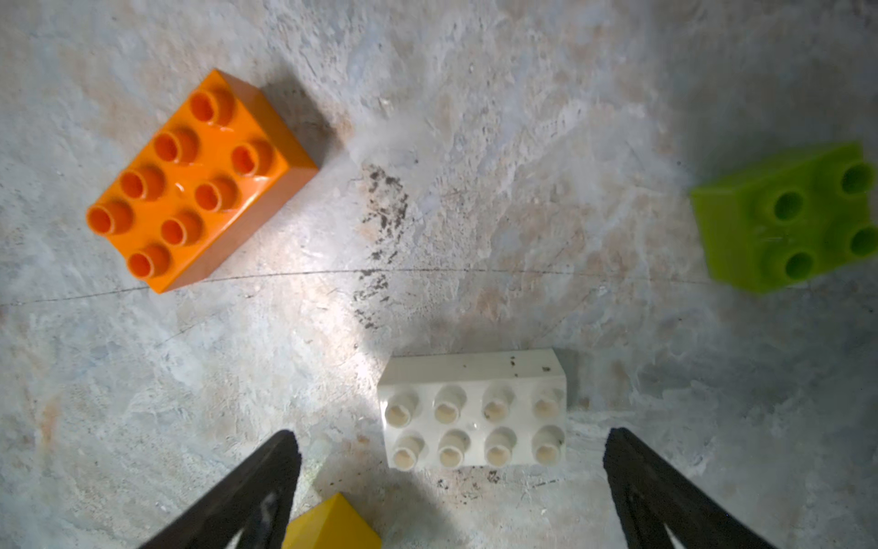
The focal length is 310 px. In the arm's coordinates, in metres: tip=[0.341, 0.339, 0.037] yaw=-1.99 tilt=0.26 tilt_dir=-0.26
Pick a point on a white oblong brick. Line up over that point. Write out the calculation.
White oblong brick: pixel (474, 413)
Spot straight below the gripper: (450, 420)
Gap right in the picture ≈ 0.008 m
Gap up in the picture ≈ 0.002 m
Picture right, in the arm's axes = (cos(yaw), sin(yaw)) = (cos(-1.99), sin(-1.99)) = (-0.407, -0.913)
Picture up, in the arm's axes = (-sin(yaw), cos(yaw)) = (0.913, -0.407)
Move = gap right × picture right + gap up × picture up = 0.008 × (-0.407, -0.913) + 0.002 × (0.913, -0.407) = (-0.001, -0.008) m
New position = tip + move = (0.341, 0.339) + (-0.001, -0.008) = (0.340, 0.331) m
Length of the move = √((-0.001)² + (-0.008)²) = 0.008 m
Lined up to begin with (within 0.02 m)? 0.008 < 0.02, so yes
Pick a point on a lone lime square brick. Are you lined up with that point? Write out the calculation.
Lone lime square brick: pixel (788, 218)
Spot straight below the gripper: (450, 420)
Gap right in the picture ≈ 0.091 m
Gap up in the picture ≈ 0.066 m
Picture right, in the arm's axes = (cos(yaw), sin(yaw)) = (cos(-1.99), sin(-1.99)) = (-0.407, -0.913)
Picture up, in the arm's axes = (-sin(yaw), cos(yaw)) = (0.913, -0.407)
Move = gap right × picture right + gap up × picture up = 0.091 × (-0.407, -0.913) + 0.066 × (0.913, -0.407) = (0.023, -0.110) m
New position = tip + move = (0.341, 0.339) + (0.023, -0.110) = (0.364, 0.229) m
Length of the move = √(0.023² + (-0.110)²) = 0.112 m
Lined up (within 0.02 m)? 0.112 ≥ 0.02, so no
